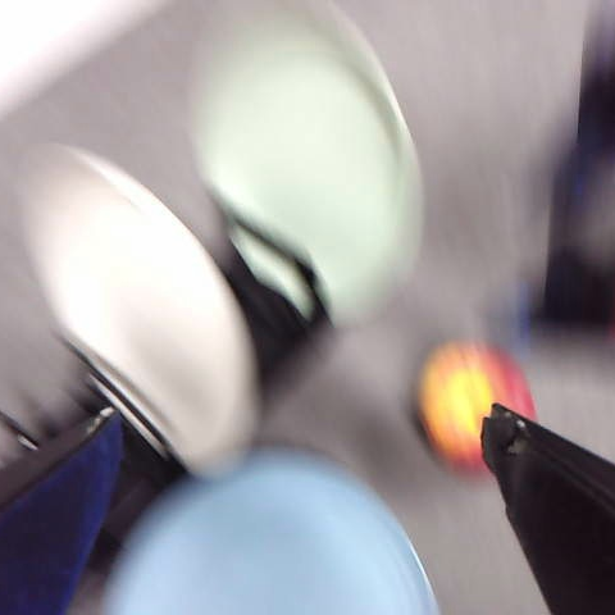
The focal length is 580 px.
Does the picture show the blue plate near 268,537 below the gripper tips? yes
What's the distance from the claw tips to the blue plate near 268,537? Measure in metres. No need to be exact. 0.30
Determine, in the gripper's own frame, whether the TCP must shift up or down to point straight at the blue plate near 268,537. down
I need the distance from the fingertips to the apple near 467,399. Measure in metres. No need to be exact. 0.26
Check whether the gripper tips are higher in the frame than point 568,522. yes
